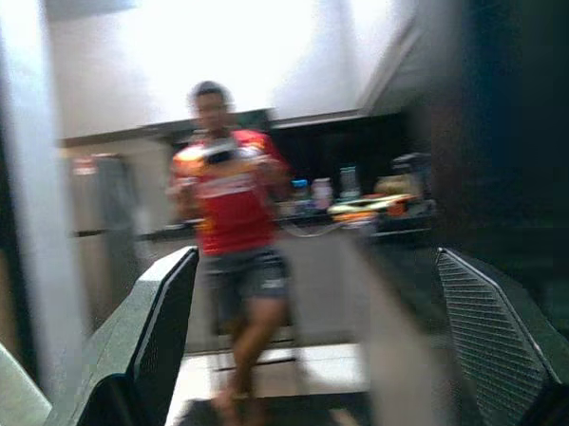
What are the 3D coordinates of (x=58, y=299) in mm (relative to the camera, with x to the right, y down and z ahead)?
(-634, 242, 1072)

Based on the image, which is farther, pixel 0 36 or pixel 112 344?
pixel 0 36

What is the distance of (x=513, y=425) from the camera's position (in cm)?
7.7

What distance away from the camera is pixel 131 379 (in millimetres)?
68

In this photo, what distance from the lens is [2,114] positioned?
0.956 m

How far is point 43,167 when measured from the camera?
1.068 metres

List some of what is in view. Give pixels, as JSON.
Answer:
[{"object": "red shirt", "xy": [230, 208]}]

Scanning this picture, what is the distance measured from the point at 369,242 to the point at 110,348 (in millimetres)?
901

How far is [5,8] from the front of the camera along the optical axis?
3.296 feet

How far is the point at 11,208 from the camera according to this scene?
3.128 ft

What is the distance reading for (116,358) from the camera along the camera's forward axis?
6.9cm

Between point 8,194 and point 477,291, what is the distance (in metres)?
1.131

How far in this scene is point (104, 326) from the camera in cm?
7.6

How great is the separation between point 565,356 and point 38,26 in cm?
141.7

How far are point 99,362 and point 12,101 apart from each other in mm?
1191

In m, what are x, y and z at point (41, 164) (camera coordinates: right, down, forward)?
(-0.682, -0.137, 1.066)

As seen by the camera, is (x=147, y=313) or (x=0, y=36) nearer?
(x=147, y=313)

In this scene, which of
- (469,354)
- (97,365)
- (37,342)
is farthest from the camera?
(37,342)
